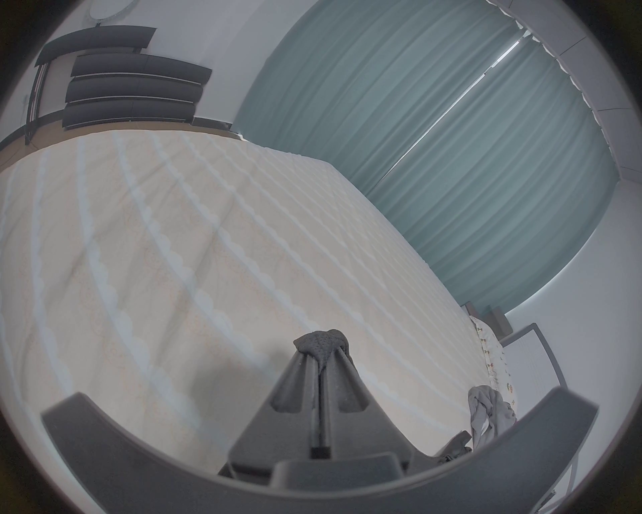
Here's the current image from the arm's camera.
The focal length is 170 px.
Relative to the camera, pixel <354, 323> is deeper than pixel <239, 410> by 0.16 metres.
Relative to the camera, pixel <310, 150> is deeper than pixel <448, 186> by 0.33 metres.
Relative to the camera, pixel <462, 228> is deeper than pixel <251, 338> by 0.92 metres.
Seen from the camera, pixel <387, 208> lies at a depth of 1.27 metres.
